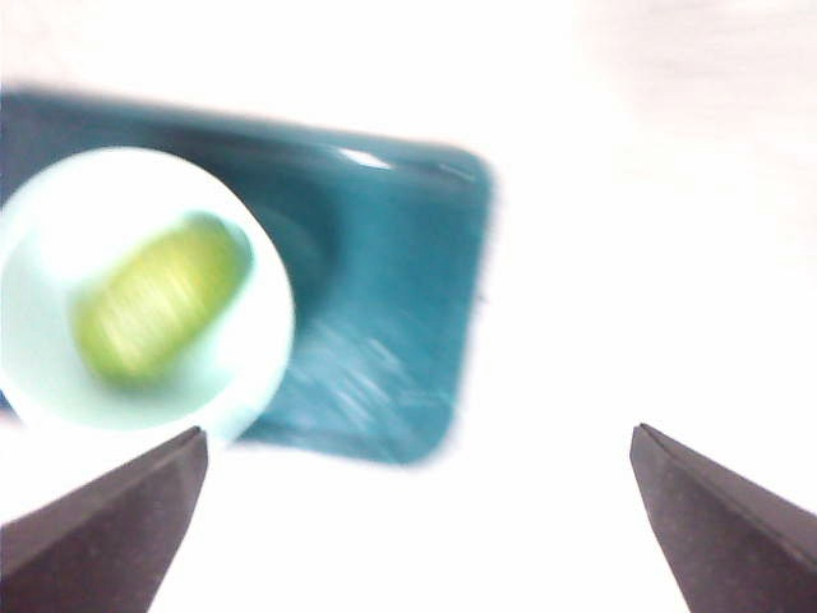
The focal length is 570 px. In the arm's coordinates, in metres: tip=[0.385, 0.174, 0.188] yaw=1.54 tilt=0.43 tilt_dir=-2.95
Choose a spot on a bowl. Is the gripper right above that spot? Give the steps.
Bowl: at (51, 370)
Where the gripper would land: (449, 381)
Offset right in the picture: about -0.164 m
Offset up in the picture: about 0.006 m
Picture right, in the arm's axes = (cos(yaw), sin(yaw)) = (cos(1.54), sin(1.54)) = (0.031, 1.000)
Picture up, in the arm's axes = (-sin(yaw), cos(yaw)) = (-1.000, 0.031)
Move = offset right * picture right + offset up * picture up = -0.164 * (0.031, 1.000) + 0.006 * (-1.000, 0.031) = (-0.011, -0.164) m
New position = tip + move = (0.385, 0.174) + (-0.011, -0.164) = (0.374, 0.010) m
Distance to move = sqrt((-0.011)^2 + (-0.164)^2) = 0.164 m
Lined up (within 0.02 m)? 0.164 >= 0.02, so no
